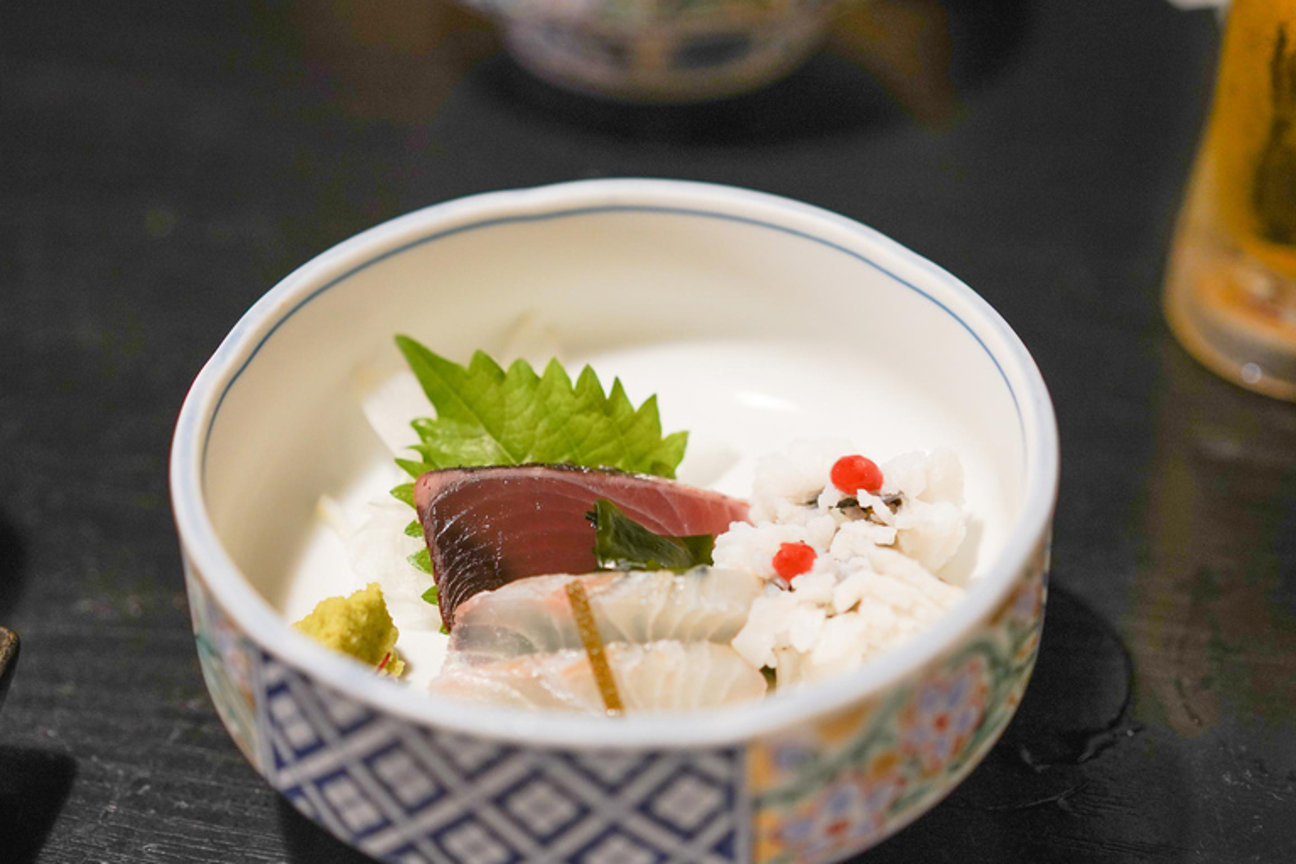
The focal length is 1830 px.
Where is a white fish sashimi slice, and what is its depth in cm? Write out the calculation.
Pixel: (630, 672)
Endpoints: (431, 685), (761, 675)
Size in the image = sqrt((761 - 431)^2 + (685 - 675)^2) = 330 px
Actual size: about 5.0 cm
Depth = focal length * actual size / size in the image = 1830 * 5.0 / 330 = 27.7 cm
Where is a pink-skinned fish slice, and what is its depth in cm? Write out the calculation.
Pixel: (542, 520)
Endpoints: (424, 537), (745, 503)
Size in the image = sqrt((745 - 424)^2 + (537 - 503)^2) = 323 px
Actual size: about 5.5 cm
Depth = focal length * actual size / size in the image = 1830 * 5.5 / 323 = 31.2 cm
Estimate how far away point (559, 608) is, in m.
0.288
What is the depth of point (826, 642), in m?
0.279
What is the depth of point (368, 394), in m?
0.342
